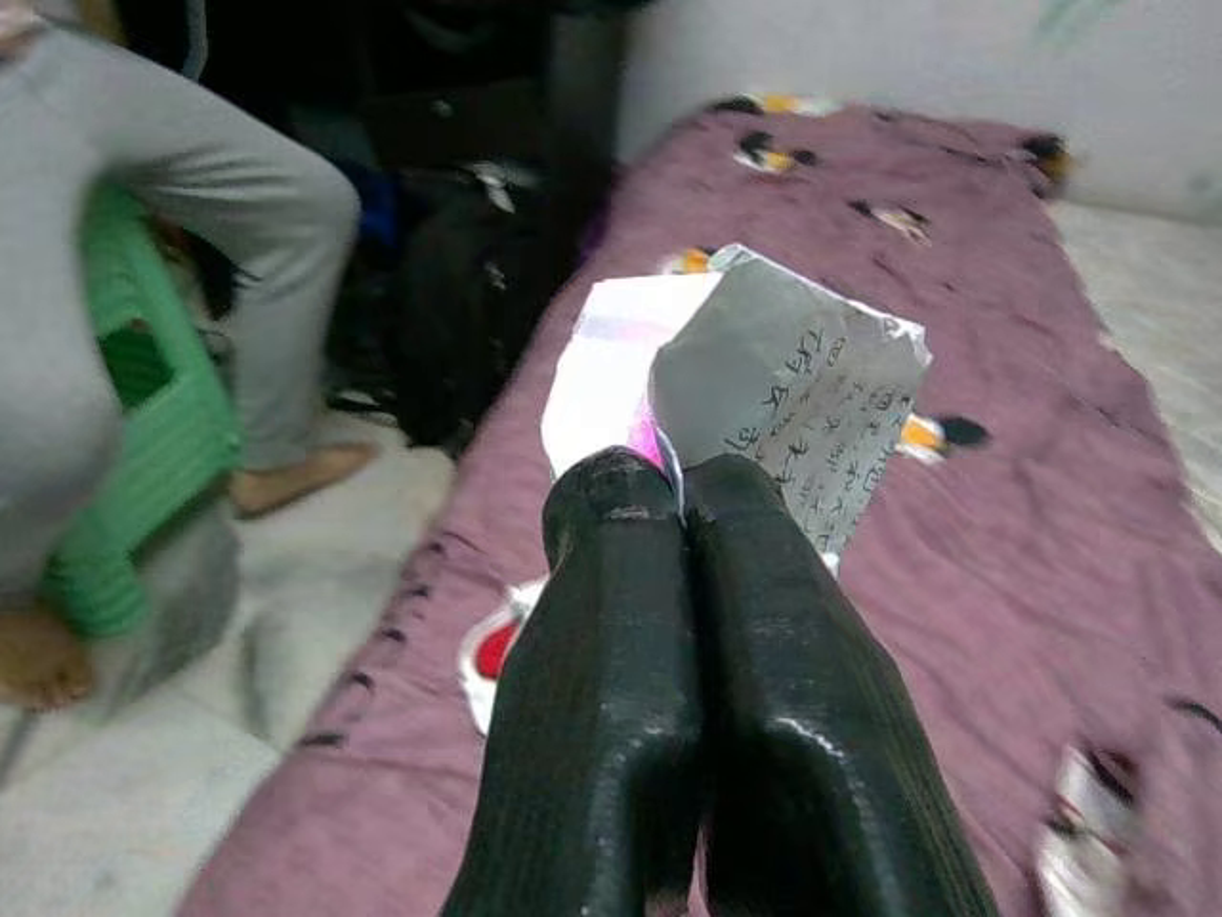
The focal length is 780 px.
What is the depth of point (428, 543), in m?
0.581
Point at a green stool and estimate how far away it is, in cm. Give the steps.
Position in the image: (144, 461)
Opposite edges: (127, 631), (169, 265)
Size in the image = √((169 − 127)² + (631 − 265)²) = 368 px
Physical size ≈ 44.6 cm
Distance = focal length × physical size / size in the image = 780 × 44.6 / 368 = 94.5 cm
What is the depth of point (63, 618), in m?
0.900
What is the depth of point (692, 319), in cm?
11.1
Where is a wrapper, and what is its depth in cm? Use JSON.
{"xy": [764, 392], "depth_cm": 12.2}
